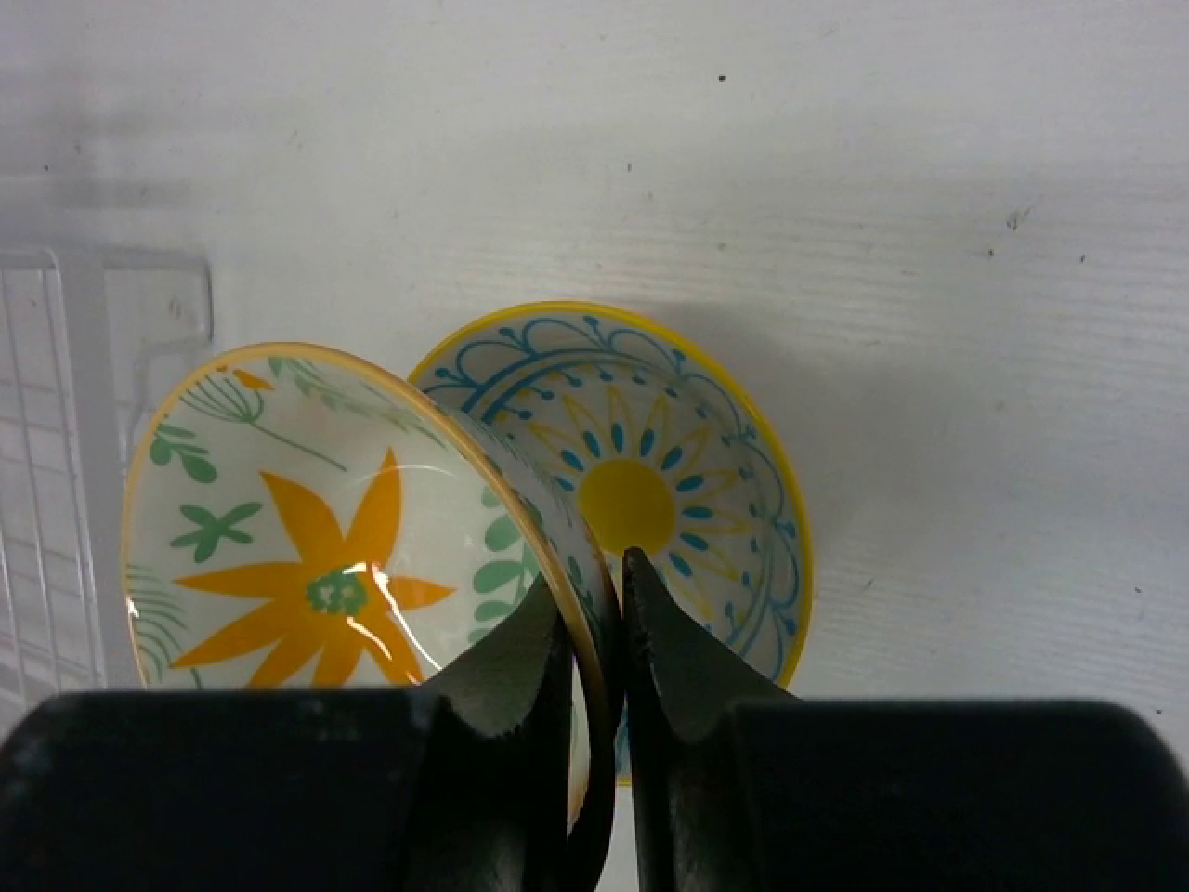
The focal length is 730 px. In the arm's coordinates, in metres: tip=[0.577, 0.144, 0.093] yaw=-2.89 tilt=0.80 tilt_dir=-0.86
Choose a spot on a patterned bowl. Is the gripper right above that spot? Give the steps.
Patterned bowl: at (697, 493)
Where the gripper would land: (698, 485)
Offset right in the image ≈ 0.000 m
Offset up in the image ≈ -0.002 m
Image right, in the arm's axes = (cos(yaw), sin(yaw)) = (cos(-2.89), sin(-2.89)) = (-0.969, -0.249)
Image up, in the arm's axes = (-sin(yaw), cos(yaw)) = (0.249, -0.969)
Move = offset right * image right + offset up * image up = 0.000 * (-0.969, -0.249) + (-0.002) * (0.249, -0.969) = (0.000, 0.002) m
New position = tip + move = (0.577, 0.144) + (0.000, 0.002) = (0.577, 0.146) m
Distance to move = sqrt(0.000^2 + 0.002^2) = 0.002 m
Lined up (within 0.02 m)? 0.002 < 0.02, so yes
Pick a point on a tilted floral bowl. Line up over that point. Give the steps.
Tilted floral bowl: at (307, 558)
Where the gripper would land: (698, 485)
Offset right in the image ≈ -0.068 m
Offset up in the image ≈ -0.007 m
Image right, in the arm's axes = (cos(yaw), sin(yaw)) = (cos(-2.89), sin(-2.89)) = (-0.969, -0.249)
Image up, in the arm's axes = (-sin(yaw), cos(yaw)) = (0.249, -0.969)
Move = offset right * image right + offset up * image up = -0.068 * (-0.969, -0.249) + (-0.007) * (0.249, -0.969) = (0.064, 0.024) m
New position = tip + move = (0.577, 0.144) + (0.064, 0.024) = (0.641, 0.168) m
Distance to move = sqrt(0.064^2 + 0.024^2) = 0.068 m
Lined up already (within 0.02 m)? 0.068 >= 0.02, so no
